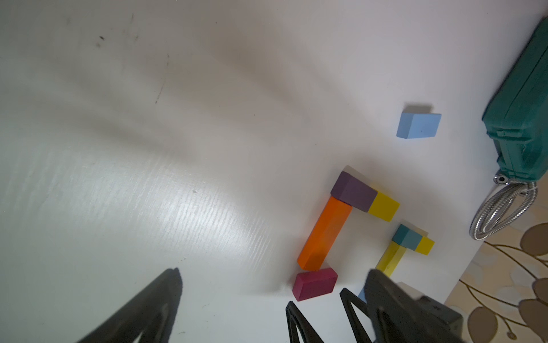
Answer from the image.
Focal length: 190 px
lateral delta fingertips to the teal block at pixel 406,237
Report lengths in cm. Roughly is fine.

right by 22

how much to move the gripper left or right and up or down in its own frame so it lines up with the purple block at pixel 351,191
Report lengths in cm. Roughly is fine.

right by 9 / down by 3

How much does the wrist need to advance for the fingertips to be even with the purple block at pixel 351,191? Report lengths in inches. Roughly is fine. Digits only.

5

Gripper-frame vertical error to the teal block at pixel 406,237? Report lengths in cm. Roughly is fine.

down by 14

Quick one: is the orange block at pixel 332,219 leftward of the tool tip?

No

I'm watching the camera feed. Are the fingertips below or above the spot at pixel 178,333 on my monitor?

Above

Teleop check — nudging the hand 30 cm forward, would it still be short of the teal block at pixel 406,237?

No

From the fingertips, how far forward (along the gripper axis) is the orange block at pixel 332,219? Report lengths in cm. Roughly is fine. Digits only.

11

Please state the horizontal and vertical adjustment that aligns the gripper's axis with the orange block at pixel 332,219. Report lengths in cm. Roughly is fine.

right by 7 / down by 6

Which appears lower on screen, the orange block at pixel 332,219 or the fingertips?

The fingertips

